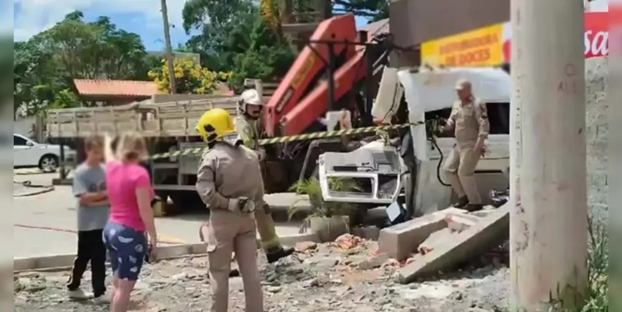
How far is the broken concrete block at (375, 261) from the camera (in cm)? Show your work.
Edge pixels: (358, 268), (388, 255)
Actual span ≈ 30.3 cm
Apparent span = √((388 - 358)² + (268 - 255)²) = 33 px
Focal length ≈ 750 px
Distance = focal length · actual span / apparent span = 750 · 30.3 / 33 = 688.6 cm
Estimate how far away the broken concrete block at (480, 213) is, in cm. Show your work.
Edge pixels: (466, 213), (495, 207)
Actual span ≈ 28.9 cm
Apparent span = √((495 - 466)² + (213 - 207)²) = 30 px
Distance = focal length · actual span / apparent span = 750 · 28.9 / 30 = 722.5 cm
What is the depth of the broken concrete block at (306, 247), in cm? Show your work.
Edge pixels: (294, 248), (317, 243)
Actual span ≈ 24.6 cm
Apparent span = √((317 - 294)² + (248 - 243)²) = 24 px
Distance = focal length · actual span / apparent span = 750 · 24.6 / 24 = 768.8 cm
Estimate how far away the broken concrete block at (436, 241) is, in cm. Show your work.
Edge pixels: (418, 251), (450, 228)
Actual span ≈ 37.2 cm
Apparent span = √((450 - 418)² + (251 - 228)²) = 39 px
Distance = focal length · actual span / apparent span = 750 · 37.2 / 39 = 715.4 cm
